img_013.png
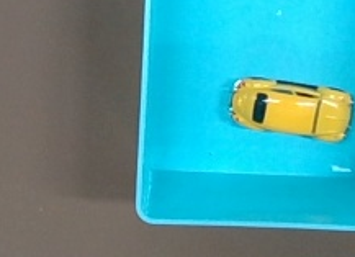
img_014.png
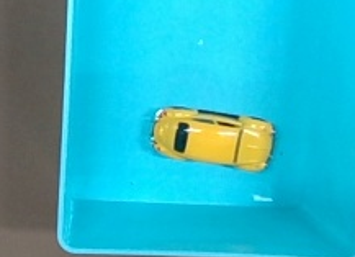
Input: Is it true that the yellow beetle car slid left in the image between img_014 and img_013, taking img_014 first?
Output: No.
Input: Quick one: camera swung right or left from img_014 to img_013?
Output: Left.
